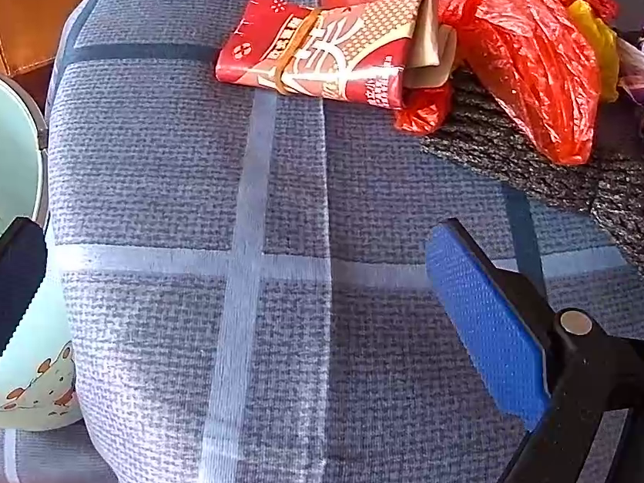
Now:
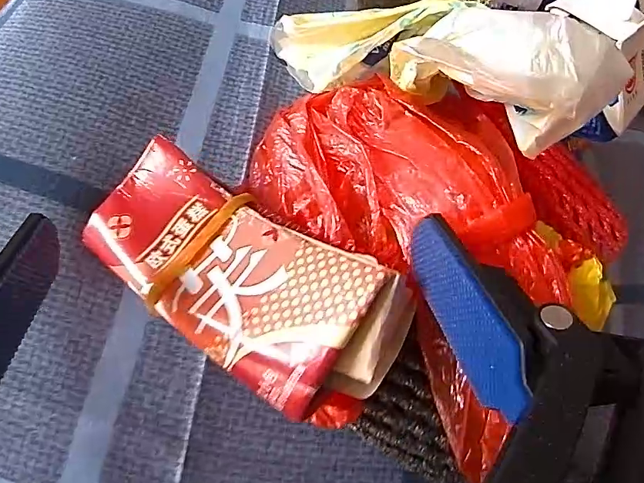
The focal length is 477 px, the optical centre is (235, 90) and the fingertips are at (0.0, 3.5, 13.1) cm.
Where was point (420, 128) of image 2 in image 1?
out of view
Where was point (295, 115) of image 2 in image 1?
out of view
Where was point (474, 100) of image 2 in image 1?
out of view
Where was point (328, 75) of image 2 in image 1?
out of view
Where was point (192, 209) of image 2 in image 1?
[290, 22]
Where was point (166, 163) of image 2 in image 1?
[265, 6]
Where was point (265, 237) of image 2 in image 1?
[343, 12]
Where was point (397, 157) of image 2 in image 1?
out of view
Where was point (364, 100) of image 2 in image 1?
out of view
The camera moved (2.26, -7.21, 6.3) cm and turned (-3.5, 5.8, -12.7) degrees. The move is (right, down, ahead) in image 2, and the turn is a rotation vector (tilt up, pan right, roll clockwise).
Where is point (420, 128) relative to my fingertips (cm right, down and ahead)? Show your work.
Same point in image 1: out of view, so can't triangulate
Depth by eye ≈ 14.0 cm
Right of the camera ≈ 5.7 cm
Down from the camera ≈ 1.2 cm
From the fingertips = (right, down, depth) - fingertips = (5.7, 1.2, 14.0) - (0.0, 3.5, 13.1) = (5.7, -2.3, 0.9) cm
Between the fingers? no
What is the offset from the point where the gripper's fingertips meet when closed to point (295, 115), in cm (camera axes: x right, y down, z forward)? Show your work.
Same point in image 1: out of view, so can't triangulate
Depth by eye ≈ 15.6 cm
Right of the camera = (x - centre x) × depth / focal length = (295 - 235) × 15.6 / 477 = 2.0 cm
Down from the camera = (y - centre y) × depth / focal length = (115 - 90) × 15.6 / 477 = 0.8 cm
From the fingertips = (right, down, depth) - fingertips = (2.0, 0.8, 15.6) - (0.0, 3.5, 13.1) = (2.0, -2.7, 2.5) cm
Between the fingers? no
